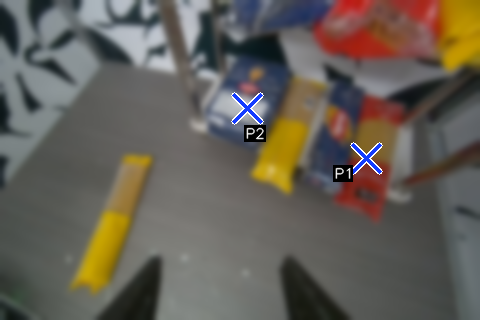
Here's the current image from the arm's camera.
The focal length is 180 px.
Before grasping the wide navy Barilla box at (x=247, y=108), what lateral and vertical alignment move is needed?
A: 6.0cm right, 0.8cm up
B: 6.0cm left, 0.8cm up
A
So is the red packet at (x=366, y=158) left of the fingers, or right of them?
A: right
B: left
A
